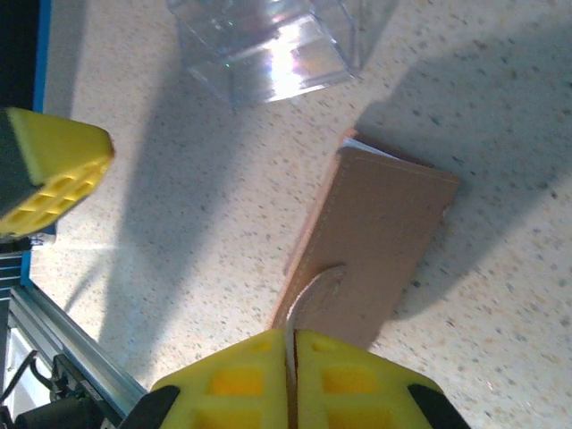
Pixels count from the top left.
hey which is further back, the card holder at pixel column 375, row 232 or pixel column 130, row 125 pixel column 130, row 125
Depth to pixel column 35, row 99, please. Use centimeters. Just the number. 51.5
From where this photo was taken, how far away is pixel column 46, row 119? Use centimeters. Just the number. 15.3
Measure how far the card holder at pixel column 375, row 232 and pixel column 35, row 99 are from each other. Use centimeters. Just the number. 59.0
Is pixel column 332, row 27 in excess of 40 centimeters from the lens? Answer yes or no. No.
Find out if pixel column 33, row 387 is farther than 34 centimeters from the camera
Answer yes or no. Yes.
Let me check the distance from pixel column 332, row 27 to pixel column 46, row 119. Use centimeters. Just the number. 16.5
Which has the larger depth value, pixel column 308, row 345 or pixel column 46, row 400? pixel column 46, row 400
